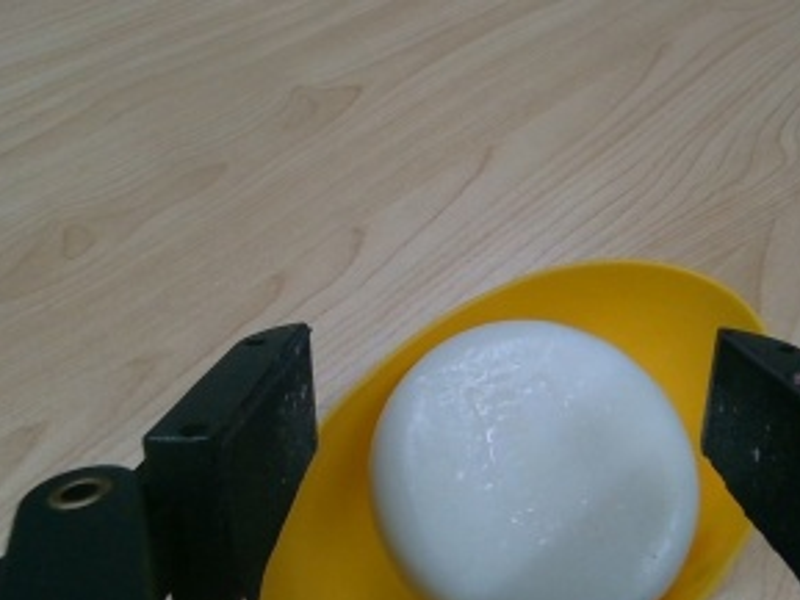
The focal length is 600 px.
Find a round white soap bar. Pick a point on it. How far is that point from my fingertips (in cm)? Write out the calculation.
Where the fingertips would meet: at (502, 372), depth ≈ 11.4 cm
Round white soap bar: at (535, 468), depth ≈ 11.1 cm
Forward = object depth - fingertip depth = 11.1 - 11.4 = -0.3 cm
Right of the fingertips ≈ 0.6 cm
Down from the fingertips ≈ 1.8 cm
Straight-line distance = sqrt(forward^2 + right^2 + down^2) = sqrt((-0.3)^2 + 0.6^2 + 1.8^2) = 1.9 cm
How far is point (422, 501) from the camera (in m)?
0.108
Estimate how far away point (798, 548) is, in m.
0.078
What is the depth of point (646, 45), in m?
0.280
